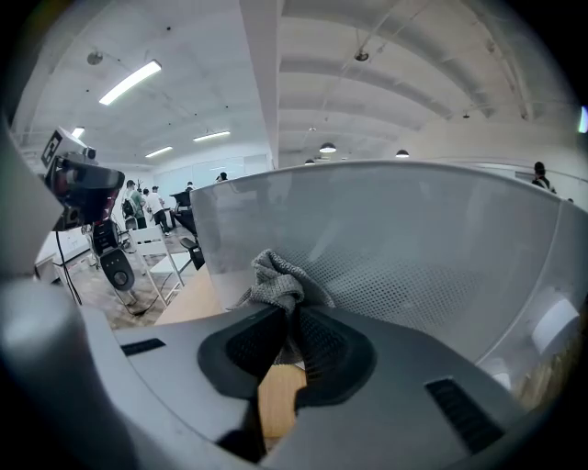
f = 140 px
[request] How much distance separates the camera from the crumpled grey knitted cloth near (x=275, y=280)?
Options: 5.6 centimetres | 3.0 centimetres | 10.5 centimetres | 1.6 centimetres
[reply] 10.5 centimetres
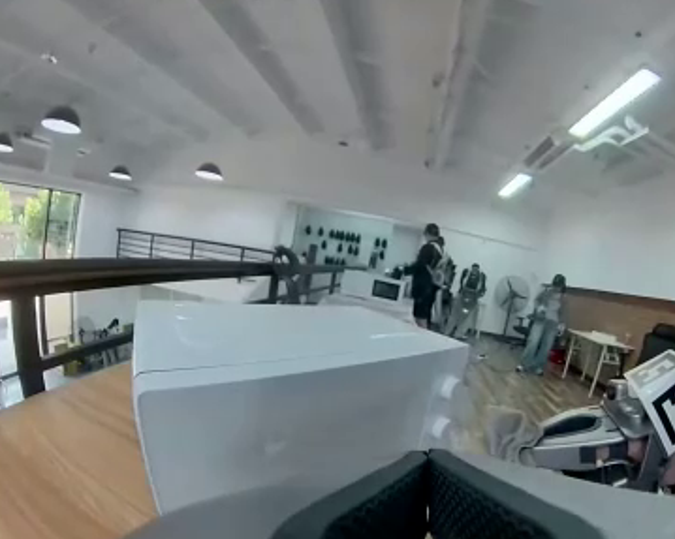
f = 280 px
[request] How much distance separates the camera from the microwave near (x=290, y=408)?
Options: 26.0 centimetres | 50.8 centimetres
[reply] 26.0 centimetres
